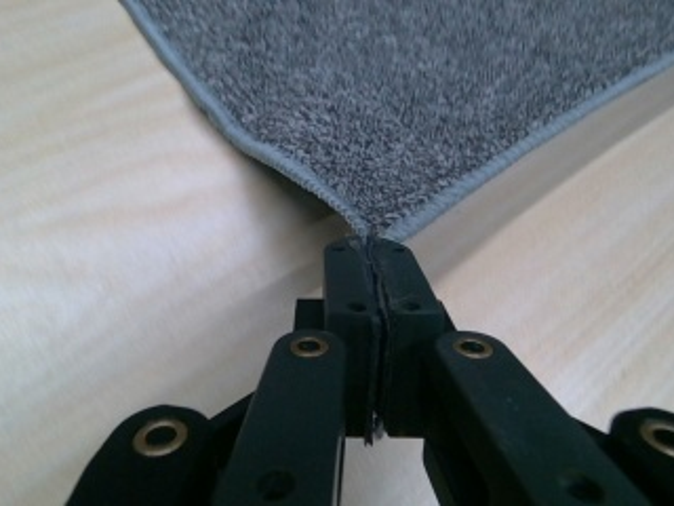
Operator: How far off is the surface at (392, 395) from the surface at (266, 154) (millimetres)?
Robot: 83
Operator: I want to know how far the surface at (13, 43) is from the camera. (in millimetres)
Robot: 148
Operator: Estimate, in the real 3D scene, the distance from the surface at (670, 30) to the surface at (660, 414). (in millimetres)
Robot: 228
Operator: Camera distance of the surface at (660, 414) (millimetres)?
Robot: 62
Operator: Which is the more distant of the surface at (325, 161) and the surface at (392, 395)?
Robot: surface at (325, 161)
Operator: Calculate the distance from the surface at (325, 161) to the surface at (660, 81). (in millimetres)
Robot: 181
Operator: So which is further, the surface at (266, 154) or the surface at (670, 30)?
Robot: surface at (670, 30)
